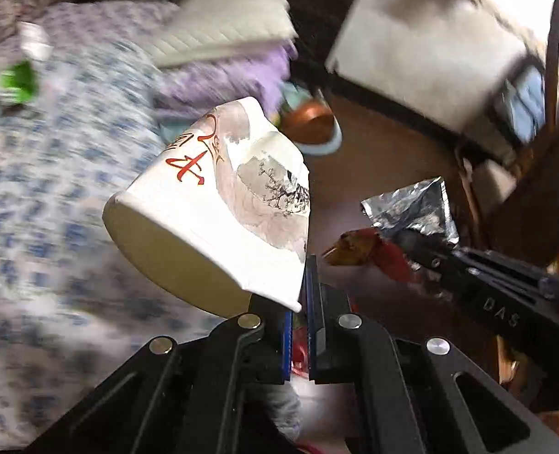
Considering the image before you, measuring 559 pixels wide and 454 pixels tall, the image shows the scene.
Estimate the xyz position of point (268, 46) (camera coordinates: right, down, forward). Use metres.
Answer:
(-0.027, -0.364, 0.490)

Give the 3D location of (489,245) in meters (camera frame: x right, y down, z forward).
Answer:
(0.425, 0.051, 0.461)

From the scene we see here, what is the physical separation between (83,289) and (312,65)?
49.91 inches

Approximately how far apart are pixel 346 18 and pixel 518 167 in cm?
90.1

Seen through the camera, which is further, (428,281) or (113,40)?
(113,40)

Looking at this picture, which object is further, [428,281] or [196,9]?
[196,9]

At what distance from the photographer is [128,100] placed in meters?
0.27

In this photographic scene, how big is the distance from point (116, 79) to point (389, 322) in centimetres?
88.4

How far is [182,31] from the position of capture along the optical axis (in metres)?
0.48

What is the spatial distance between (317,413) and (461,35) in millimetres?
1757

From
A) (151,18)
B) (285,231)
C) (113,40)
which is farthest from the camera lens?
(151,18)

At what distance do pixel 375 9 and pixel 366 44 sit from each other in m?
0.21

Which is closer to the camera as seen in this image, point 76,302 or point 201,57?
point 76,302

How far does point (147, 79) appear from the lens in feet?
1.50

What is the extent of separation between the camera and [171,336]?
171 millimetres

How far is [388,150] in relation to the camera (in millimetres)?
1310

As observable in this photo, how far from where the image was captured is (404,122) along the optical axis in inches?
60.19

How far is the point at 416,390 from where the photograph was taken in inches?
2.40

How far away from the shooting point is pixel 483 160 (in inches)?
61.56

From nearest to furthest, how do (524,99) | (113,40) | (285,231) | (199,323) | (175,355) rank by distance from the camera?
(175,355) → (285,231) → (199,323) → (113,40) → (524,99)

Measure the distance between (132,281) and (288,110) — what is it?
0.86 m

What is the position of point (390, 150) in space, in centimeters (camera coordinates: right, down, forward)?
(56.2, -38.4, 132.2)

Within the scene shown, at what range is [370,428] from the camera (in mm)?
44
